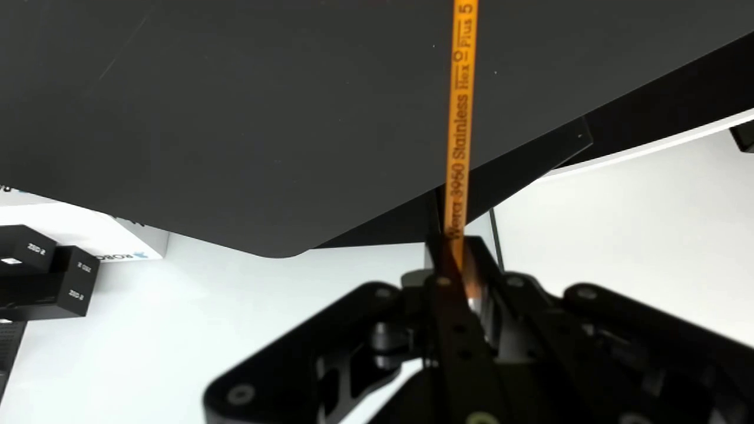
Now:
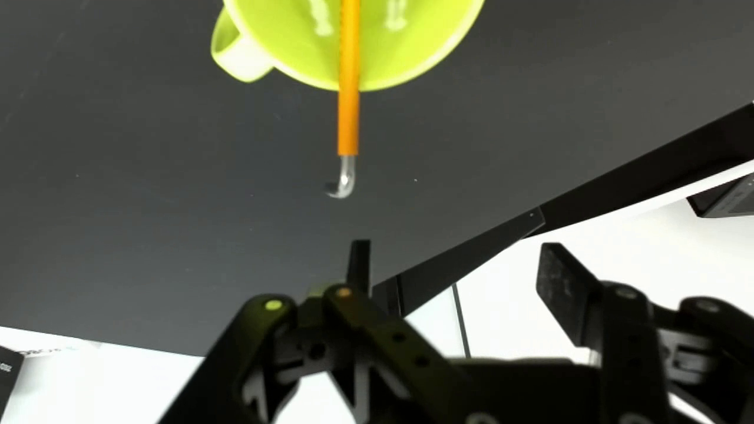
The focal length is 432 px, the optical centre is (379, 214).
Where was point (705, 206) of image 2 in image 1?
[749, 141]
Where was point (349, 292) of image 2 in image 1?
on the gripper
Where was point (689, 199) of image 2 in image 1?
[733, 133]
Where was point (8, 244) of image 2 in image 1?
[132, 127]
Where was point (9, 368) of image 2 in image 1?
[89, 270]
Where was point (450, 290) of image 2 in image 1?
[487, 213]
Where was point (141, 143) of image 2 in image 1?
[264, 27]
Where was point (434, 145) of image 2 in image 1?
[519, 35]
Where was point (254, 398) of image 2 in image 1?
on the gripper
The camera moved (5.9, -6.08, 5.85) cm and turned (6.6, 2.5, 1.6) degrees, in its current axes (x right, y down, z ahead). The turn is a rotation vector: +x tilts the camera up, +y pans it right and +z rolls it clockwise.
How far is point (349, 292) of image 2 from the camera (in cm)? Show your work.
Same point in image 1: it moves with the camera, so can't triangulate
Depth by eye ≈ 12.2 cm
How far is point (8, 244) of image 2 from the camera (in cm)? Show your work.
Same point in image 1: (132, 127)
Lens distortion: small
Corrected for the turn = (132, 127) rotated by (-6.6, -2.5, -1.6) degrees = (109, 183)
Shift in x = 109 − 8 = 101 px
Pixels from centre = 109 − 379 = -270 px
Depth = (focal length × move right − pixels from centre × move ahead) ÷ shift = (432 × 5.9 − (-270) × 5.85) ÷ 101 = (2548.8 − (-1579.5)) ÷ 101 = 4128.3 ÷ 101 = 40.9 cm
